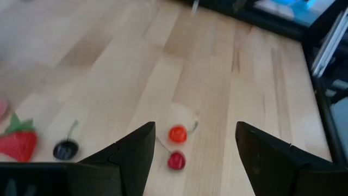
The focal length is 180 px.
Is the strawberry located at (x=17, y=143) found on the right side of the jaws from the camera's view? Reply YES or NO.

NO

Project the fingertip-to-strawberry located at (x=17, y=143) vector onto the approach axis: how long is it? Report lengths in mm. Roughly is fine.

approximately 58 mm

